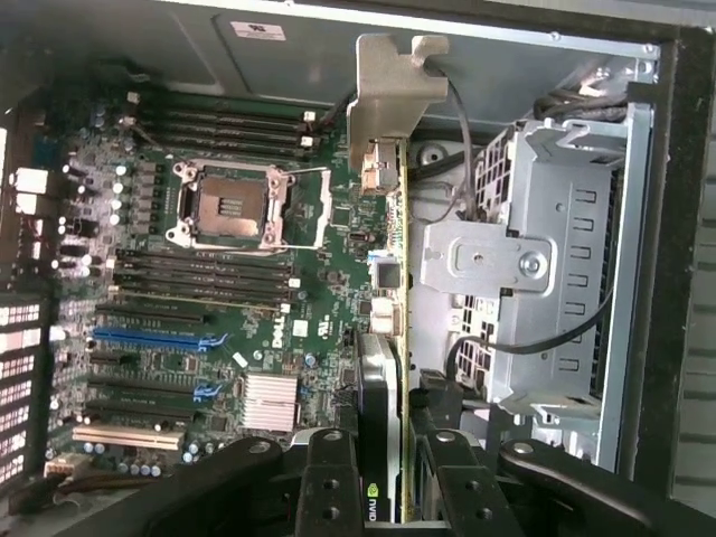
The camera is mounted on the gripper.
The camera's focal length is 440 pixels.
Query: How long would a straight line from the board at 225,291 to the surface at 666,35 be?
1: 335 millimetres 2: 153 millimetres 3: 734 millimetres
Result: 1
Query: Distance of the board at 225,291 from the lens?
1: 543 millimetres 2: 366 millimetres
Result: 2
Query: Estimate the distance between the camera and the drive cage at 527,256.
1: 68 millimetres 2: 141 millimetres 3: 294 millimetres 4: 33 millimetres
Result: 3
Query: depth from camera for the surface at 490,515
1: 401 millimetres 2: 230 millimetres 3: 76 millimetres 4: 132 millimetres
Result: 3
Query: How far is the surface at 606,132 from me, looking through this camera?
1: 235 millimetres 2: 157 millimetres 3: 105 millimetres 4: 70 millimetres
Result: 1
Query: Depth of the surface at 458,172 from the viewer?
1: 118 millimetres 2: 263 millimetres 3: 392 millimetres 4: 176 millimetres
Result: 3
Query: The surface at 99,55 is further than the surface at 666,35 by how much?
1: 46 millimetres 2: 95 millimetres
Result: 2
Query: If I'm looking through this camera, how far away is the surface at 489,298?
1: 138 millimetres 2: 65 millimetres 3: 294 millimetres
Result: 3
